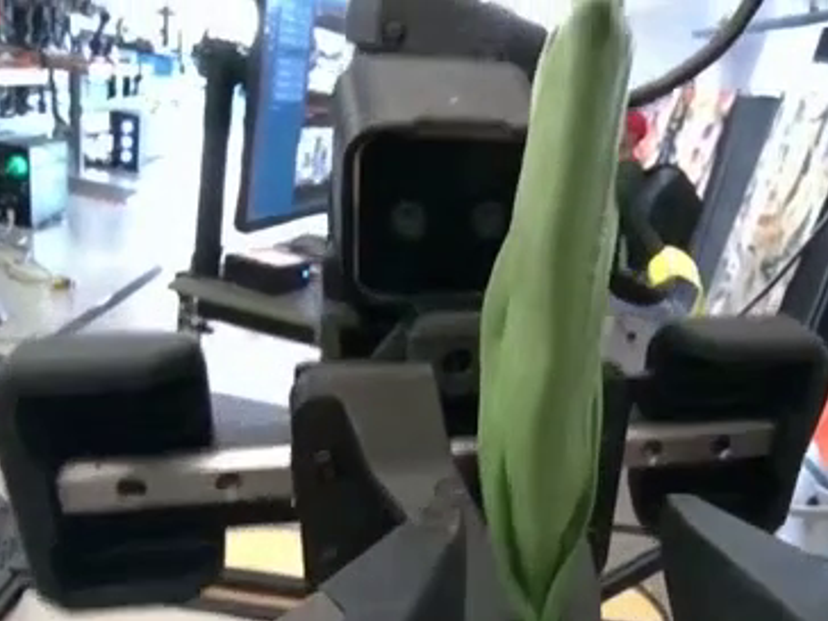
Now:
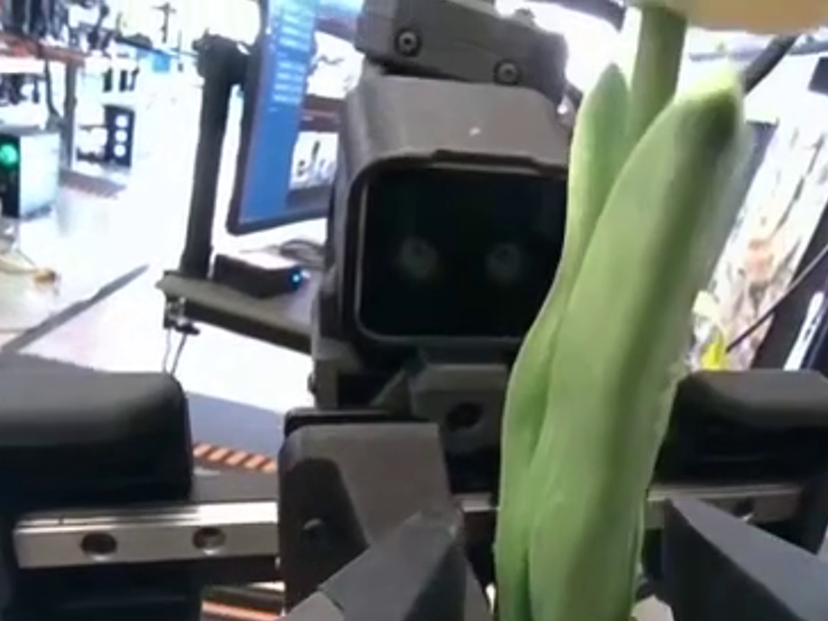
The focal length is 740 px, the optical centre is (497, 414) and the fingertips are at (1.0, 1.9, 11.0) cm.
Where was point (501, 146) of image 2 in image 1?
[477, 112]
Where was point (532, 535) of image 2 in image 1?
[506, 438]
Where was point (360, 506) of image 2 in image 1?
[364, 440]
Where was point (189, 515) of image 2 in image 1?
[212, 461]
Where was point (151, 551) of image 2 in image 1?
[177, 495]
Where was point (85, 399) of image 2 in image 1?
[121, 350]
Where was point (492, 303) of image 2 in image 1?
[476, 258]
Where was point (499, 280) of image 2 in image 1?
[482, 237]
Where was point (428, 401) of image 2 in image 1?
[423, 348]
